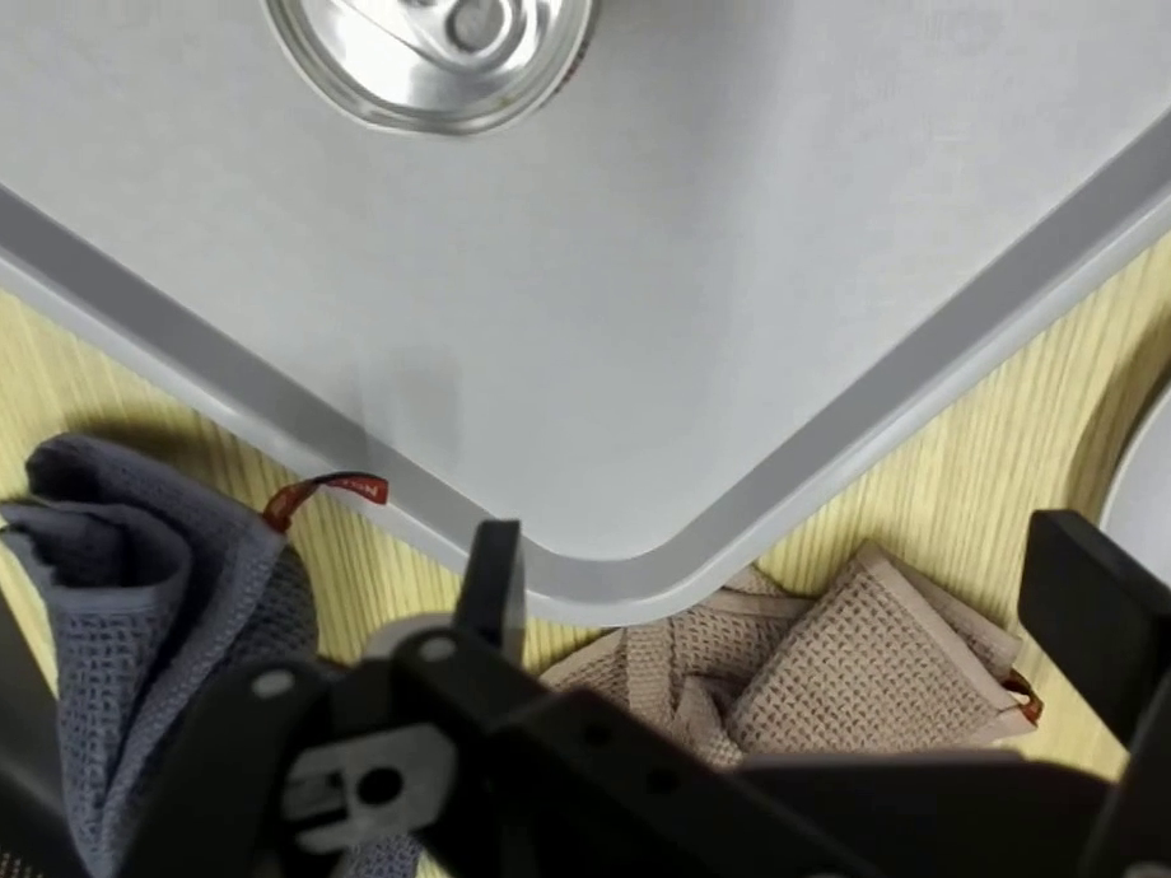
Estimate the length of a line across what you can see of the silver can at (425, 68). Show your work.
Physical size ≈ 4.5 cm
Edges: (298, 68), (574, 68)
Size in pixels = 574 − 298 = 276 px
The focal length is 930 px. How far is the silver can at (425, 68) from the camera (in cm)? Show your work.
Distance from the camera = focal length × physical size ÷ size in pixels = 930 × 4.5 ÷ 276 = 15.2 cm
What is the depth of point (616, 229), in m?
0.275
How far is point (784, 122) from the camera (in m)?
0.257
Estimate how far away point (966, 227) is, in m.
0.271
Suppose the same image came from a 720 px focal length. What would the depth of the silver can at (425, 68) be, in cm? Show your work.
Distance from the camera = focal length × physical size ÷ size in pixels = 720 × 4.5 ÷ 276 = 11.7 cm
